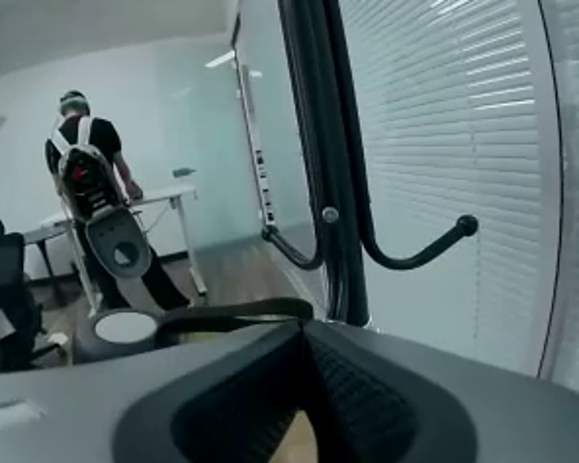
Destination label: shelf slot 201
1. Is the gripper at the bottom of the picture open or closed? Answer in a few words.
It can't be clearly told
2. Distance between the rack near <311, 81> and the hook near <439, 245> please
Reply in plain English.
Looks like 199 mm.
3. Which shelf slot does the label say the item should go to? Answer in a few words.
Shelf slot 201
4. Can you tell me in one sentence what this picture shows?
A tilted, wide-angle view of an office-like room shows a person with a backpack-like device standing at a white table, with a dark stand with curved hooks in the foreground.
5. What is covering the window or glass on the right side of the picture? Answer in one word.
Blinds
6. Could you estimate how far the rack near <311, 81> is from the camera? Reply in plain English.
Looks like 203 mm.
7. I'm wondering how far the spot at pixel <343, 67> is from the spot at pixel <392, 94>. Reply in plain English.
Approximately 548 mm.
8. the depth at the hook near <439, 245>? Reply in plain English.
Roughly 276 mm.
